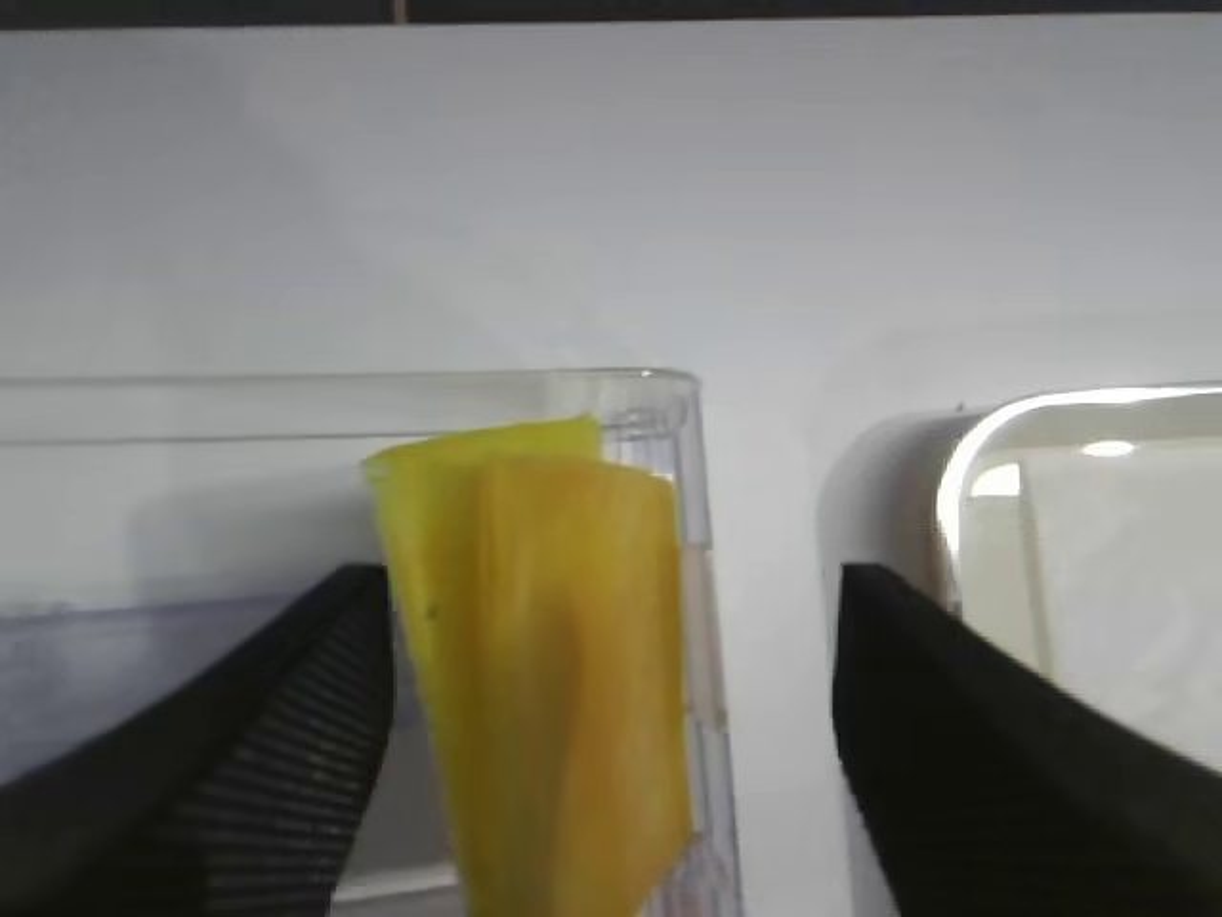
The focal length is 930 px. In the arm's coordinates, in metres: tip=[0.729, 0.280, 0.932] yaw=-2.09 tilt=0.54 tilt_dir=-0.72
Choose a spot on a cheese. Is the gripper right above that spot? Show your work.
Cheese: at (547, 648)
Going straight down, the gripper lands at: (588, 612)
Error right in the picture ≈ -0.007 m
Error up in the picture ≈ -0.005 m
Picture right, in the arm's axes = (cos(yaw), sin(yaw)) = (cos(-2.09), sin(-2.09)) = (-0.496, -0.868)
Picture up, in the arm's axes = (-sin(yaw), cos(yaw)) = (0.868, -0.496)
Move = error right × picture right + error up × picture up = -0.007 × (-0.496, -0.868) + (-0.005) × (0.868, -0.496) = (-0.001, 0.009) m
New position = tip + move = (0.729, 0.280) + (-0.001, 0.009) = (0.728, 0.289) m
Length of the move = √((-0.001)² + 0.009²) = 0.009 m
Lined up (within 0.02 m)? 0.009 < 0.02, so yes
